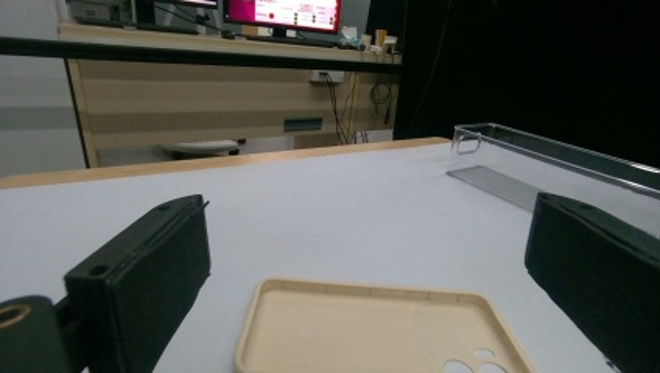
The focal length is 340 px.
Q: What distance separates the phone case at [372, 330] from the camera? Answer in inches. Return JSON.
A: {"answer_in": 8.7}
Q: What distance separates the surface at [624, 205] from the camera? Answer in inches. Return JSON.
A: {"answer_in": 13.9}
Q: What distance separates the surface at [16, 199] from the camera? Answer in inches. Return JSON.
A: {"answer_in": 12.8}
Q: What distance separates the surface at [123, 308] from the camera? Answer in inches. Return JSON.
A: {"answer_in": 2.3}
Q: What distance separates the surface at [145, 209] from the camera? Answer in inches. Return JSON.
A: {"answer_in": 13.1}
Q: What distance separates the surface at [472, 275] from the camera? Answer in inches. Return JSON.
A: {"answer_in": 11.2}
